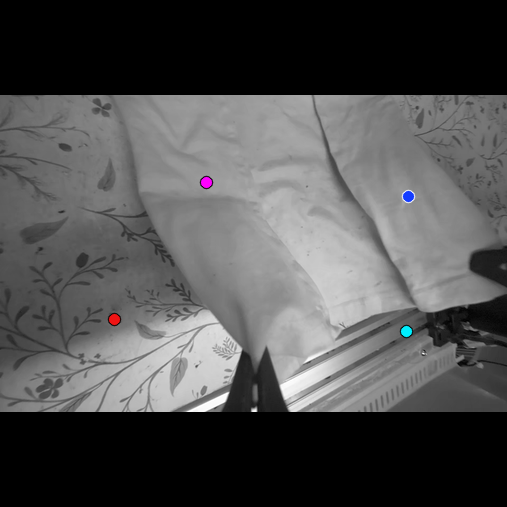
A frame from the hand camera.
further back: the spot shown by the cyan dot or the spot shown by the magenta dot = The spot shown by the cyan dot.
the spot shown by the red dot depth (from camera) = 0.154 m.
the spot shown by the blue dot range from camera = 0.202 m.
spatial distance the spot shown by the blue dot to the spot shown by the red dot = 0.322 m.
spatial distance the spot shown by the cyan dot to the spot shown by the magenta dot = 0.350 m.
